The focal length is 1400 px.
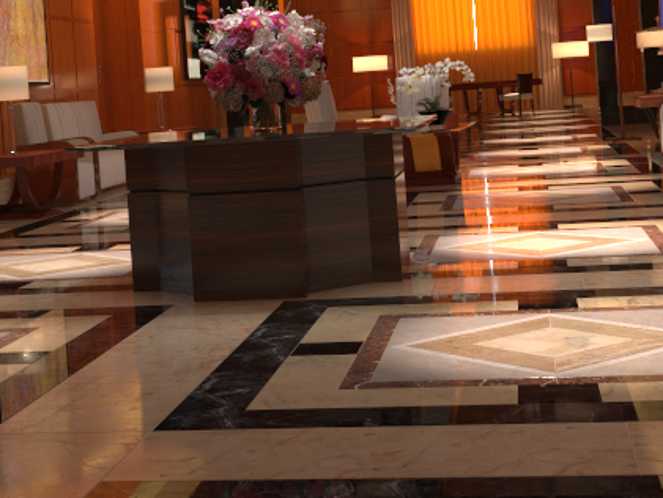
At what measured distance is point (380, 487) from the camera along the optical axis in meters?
3.39

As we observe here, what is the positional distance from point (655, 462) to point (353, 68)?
29.8 metres

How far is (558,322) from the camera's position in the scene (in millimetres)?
5396

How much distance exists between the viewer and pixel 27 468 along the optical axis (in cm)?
373

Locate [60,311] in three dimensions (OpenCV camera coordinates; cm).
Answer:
(-124, 28, 640)

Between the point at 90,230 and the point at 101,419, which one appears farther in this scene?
the point at 90,230

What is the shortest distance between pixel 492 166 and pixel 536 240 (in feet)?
21.0

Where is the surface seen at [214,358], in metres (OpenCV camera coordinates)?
(-0.42, 0.39, 5.07)

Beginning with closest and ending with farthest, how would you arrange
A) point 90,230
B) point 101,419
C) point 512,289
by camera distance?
point 101,419
point 512,289
point 90,230

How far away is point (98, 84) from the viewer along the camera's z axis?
17535 mm

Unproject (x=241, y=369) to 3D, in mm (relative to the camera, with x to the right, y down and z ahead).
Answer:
(-310, 407, 4852)

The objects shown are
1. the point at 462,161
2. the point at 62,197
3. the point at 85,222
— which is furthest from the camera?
the point at 462,161

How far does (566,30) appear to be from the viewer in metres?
33.0

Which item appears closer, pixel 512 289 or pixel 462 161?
pixel 512 289

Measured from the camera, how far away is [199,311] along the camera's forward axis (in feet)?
20.2

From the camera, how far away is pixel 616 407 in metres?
4.04

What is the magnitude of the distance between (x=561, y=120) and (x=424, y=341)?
20474 mm

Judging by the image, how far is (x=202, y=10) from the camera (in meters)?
21.7

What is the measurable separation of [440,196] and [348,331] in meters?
5.83

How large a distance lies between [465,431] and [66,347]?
2114mm

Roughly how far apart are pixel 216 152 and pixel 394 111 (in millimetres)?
27773

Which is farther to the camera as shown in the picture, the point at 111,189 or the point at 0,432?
the point at 111,189

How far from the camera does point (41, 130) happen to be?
12884 mm
